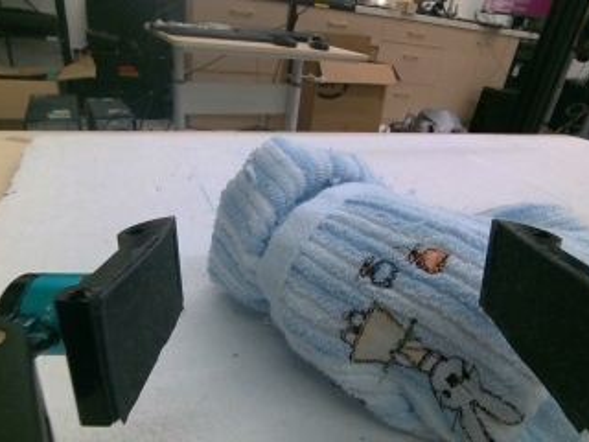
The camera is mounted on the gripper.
<question>Compute the depth of the spot at x=91, y=94 in camera coordinates. Use metres. Number only.</question>
<answer>2.18</answer>
<question>What's the spatial distance between the spot at x=150, y=85 and the spot at x=63, y=251? Use metres. Number only.</question>
<answer>2.45</answer>
<question>Estimate depth: the spot at x=118, y=59. Use metres. Number only.</question>
<answer>2.35</answer>
<question>Distance of the spot at x=190, y=238 from the lens? Use metres. Number only.</question>
<answer>0.24</answer>
<question>what's the real distance the spot at x=91, y=94 to the spot at x=190, y=238
Use metres. Number only.</question>
<answer>2.32</answer>
<question>In three-dimensional space, how far apart are the spot at x=324, y=30 and the spot at x=70, y=54? Use metres. Number only.</question>
<answer>1.58</answer>
<question>Given the spot at x=70, y=54 and the spot at x=63, y=251, return the one farther from the camera.</question>
<answer>spot at x=70, y=54</answer>
